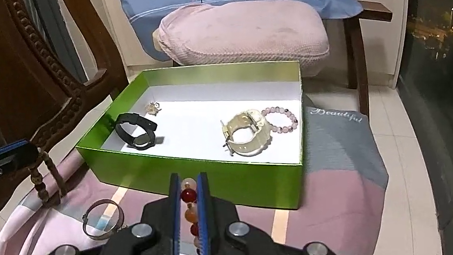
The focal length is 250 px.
Is the cream watch seen at (252, 119) narrow enough for a parallel gripper with a 10 centimetres stroke? Write 1 for yes and 0 for no. 1
Which way must the cream watch seen at (252, 119) move to reach the black watch seen at (143, 141), left or right? left
What is the camera-frame offset (left/right, up/down, forward/back) of the box seen at (195, 97) relative to the cream watch seen at (252, 119)? Answer in cm. left by 7.3 centimetres, then up by 3.8 centimetres, then forward by 11.7 centimetres
Toward the cream watch seen at (252, 119), does the pink pillow seen at (256, 30) need to move up or down in the image? down
In image coordinates, must the black watch seen at (143, 141) move up or down to reach the pink pillow seen at (256, 30)? up
Compared with the pink pillow seen at (256, 30), which side is the black watch seen at (143, 141) on in the image, left or right? left
